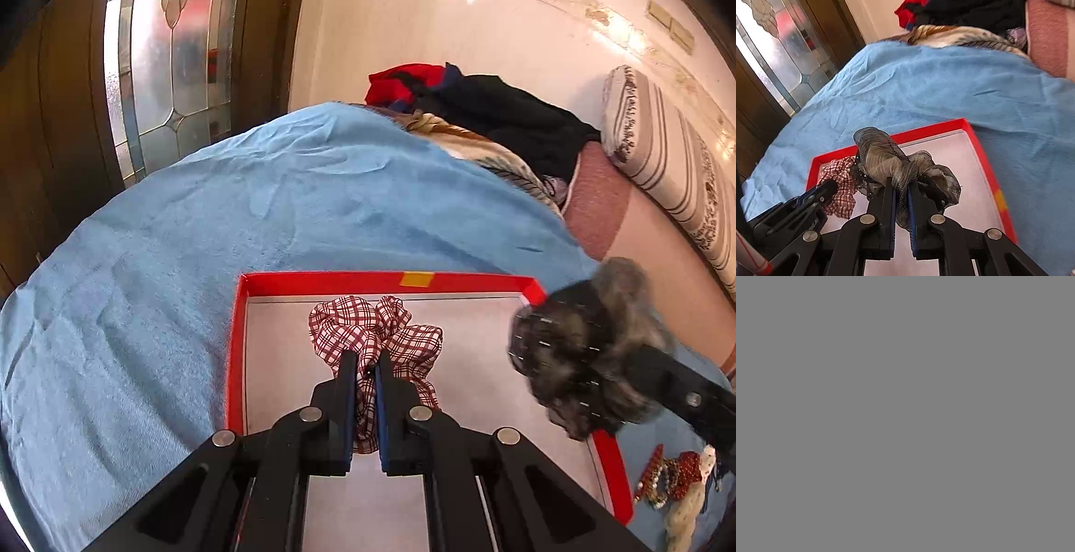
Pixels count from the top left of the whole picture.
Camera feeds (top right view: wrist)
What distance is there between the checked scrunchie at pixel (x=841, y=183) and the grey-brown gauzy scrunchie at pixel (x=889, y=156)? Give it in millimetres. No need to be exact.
The segment joining the checked scrunchie at pixel (x=841, y=183) and the grey-brown gauzy scrunchie at pixel (x=889, y=156) has a length of 121 mm.
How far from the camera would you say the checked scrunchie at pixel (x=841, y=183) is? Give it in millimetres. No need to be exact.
The camera's distance to the checked scrunchie at pixel (x=841, y=183) comes out to 213 mm.
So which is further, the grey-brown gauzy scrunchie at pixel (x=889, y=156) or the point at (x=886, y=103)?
From the camera's viewpoint, the farther of the grey-brown gauzy scrunchie at pixel (x=889, y=156) and the point at (x=886, y=103) is the point at (x=886, y=103).
